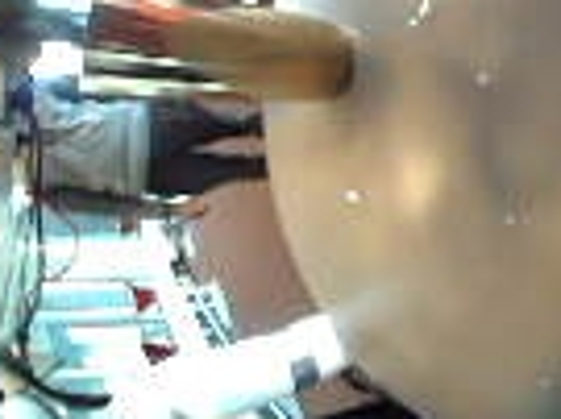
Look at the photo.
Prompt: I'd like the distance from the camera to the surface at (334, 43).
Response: 12.2 inches

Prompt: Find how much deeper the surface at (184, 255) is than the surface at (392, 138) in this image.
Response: 175.3 inches

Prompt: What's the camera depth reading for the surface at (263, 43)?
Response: 10.8 inches

